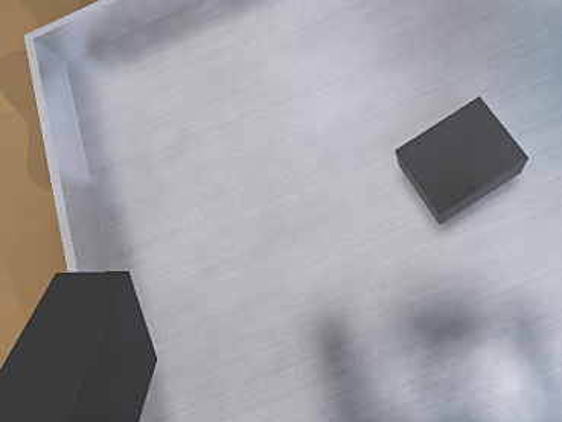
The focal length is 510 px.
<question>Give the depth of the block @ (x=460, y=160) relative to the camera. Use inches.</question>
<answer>5.8 in</answer>
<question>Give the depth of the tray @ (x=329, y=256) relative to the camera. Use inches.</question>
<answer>6.7 in</answer>
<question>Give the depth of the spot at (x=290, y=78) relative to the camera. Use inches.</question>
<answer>7.4 in</answer>
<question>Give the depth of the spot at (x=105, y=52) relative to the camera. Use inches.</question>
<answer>8.5 in</answer>
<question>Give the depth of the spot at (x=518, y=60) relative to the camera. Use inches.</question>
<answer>6.5 in</answer>
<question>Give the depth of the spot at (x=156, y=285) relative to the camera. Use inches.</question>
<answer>7.4 in</answer>
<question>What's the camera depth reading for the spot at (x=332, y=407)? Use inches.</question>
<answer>6.3 in</answer>
